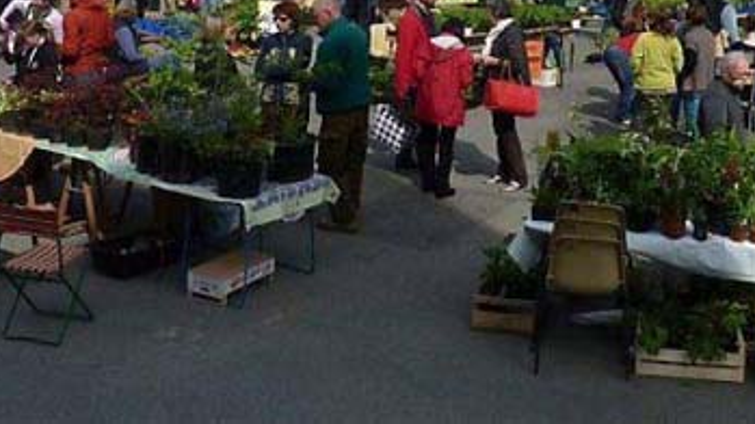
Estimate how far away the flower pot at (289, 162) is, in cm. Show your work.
Edges: (270, 159), (314, 159)
True size ≈ 28.6 cm
Apparent size = 314 − 270 = 44 px
Focal length ≈ 1290 px
Distance from the camera = focal length × true size ÷ apparent size = 1290 × 28.6 ÷ 44 = 838.5 cm
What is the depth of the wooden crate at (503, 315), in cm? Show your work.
Edges: (470, 311), (535, 319)
True size ≈ 39.5 cm
Apparent size = √((535 − 470)² + (319 − 311)²) = 65 px
Distance from the camera = focal length × true size ÷ apparent size = 1290 × 39.5 ÷ 65 = 783.9 cm
